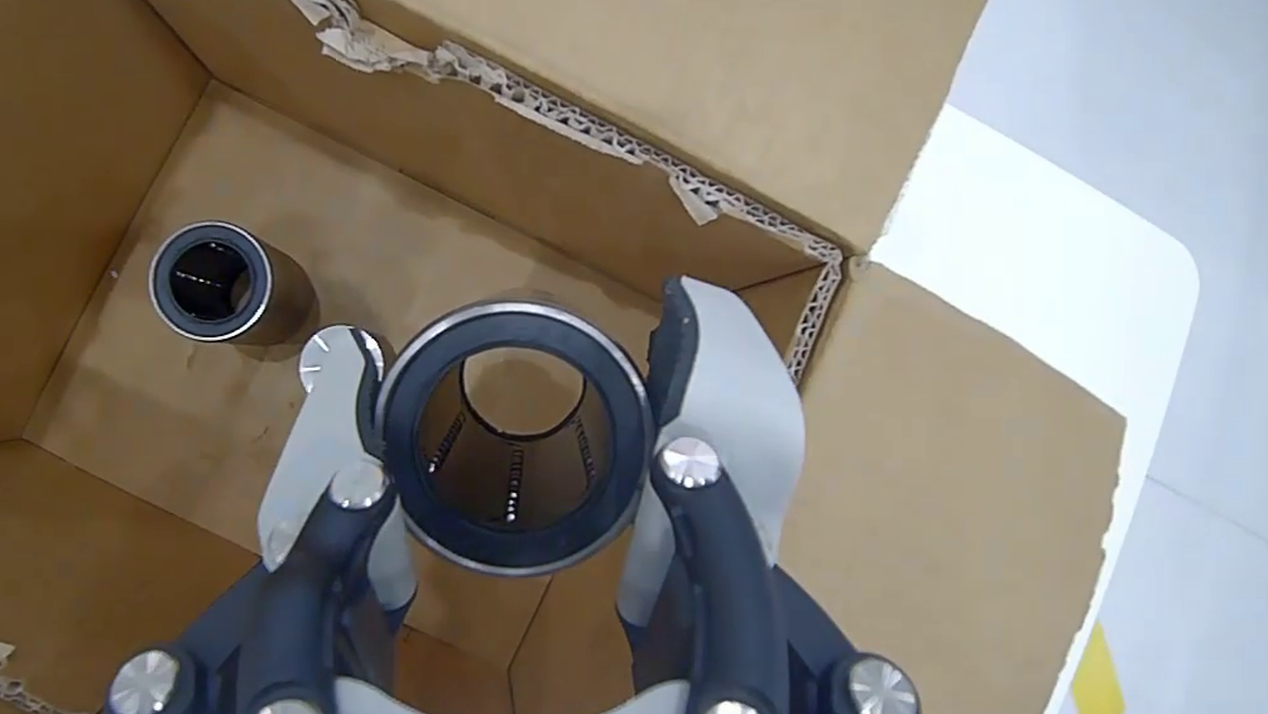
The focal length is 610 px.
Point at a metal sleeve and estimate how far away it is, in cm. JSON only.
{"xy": [520, 540], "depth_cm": 10.8}
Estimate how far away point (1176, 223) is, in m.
1.078
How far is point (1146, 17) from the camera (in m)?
1.117
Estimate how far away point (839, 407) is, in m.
0.186
